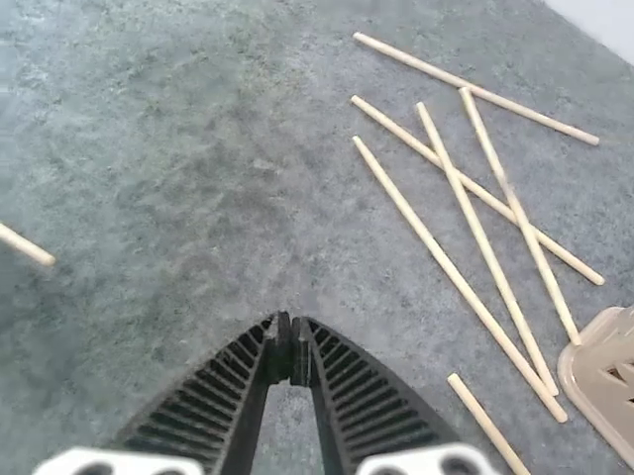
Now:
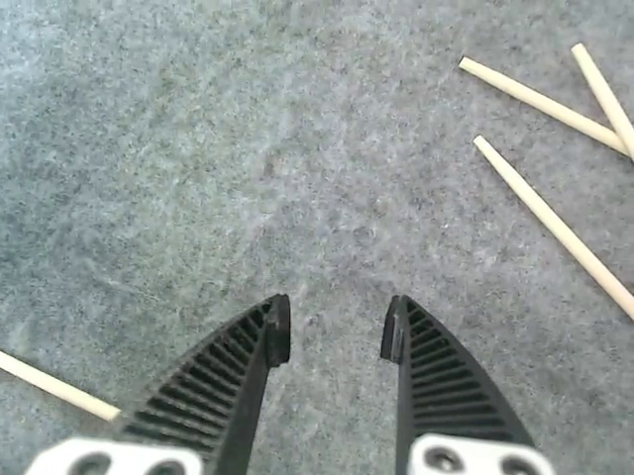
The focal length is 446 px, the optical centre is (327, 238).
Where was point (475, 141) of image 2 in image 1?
[354, 138]
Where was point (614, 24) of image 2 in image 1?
[445, 103]
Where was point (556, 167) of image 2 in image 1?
[400, 167]
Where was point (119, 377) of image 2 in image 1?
[48, 231]
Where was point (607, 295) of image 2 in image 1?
[421, 241]
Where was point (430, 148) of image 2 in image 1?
[325, 139]
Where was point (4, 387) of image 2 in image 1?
out of view
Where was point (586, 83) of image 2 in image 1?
[423, 126]
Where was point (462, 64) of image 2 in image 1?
[353, 99]
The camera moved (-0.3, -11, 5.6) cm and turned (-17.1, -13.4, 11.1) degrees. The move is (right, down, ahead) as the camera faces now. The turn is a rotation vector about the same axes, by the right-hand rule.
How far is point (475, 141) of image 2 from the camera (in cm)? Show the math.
In image 1: (354, 138)
Lens distortion: small
Corrected for the turn = (354, 138) rotated by (17.1, 13.4, -11.1) degrees = (435, -40)
Parallax in y = -40 - 141 = -181 px
Pixels from centre = -40 - 238 = -278 px
Depth = (focal length * move down - pixels from centre * move ahead) / parallax = (446 * (-11) - (-278) * 5.6) / (-181) = (-4906 - (-1556.8)) / (-181) = -3349.2 / (-181) = 18.5 cm
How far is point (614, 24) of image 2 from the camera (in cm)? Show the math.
In image 1: (445, 103)
Lens distortion: small
Corrected for the turn = (445, 103) rotated by (17.1, 13.4, -11.1) degrees = (546, -125)
Parallax in y = -125 - 24 = -149 px
Pixels from centre = -125 - 238 = -363 px
Depth = (focal length * move down - pixels from centre * move ahead) / parallax = (446 * (-11) - (-363) * 5.6) / (-149) = (-4906 - (-2032.8)) / (-149) = -2873.2 / (-149) = 19.3 cm
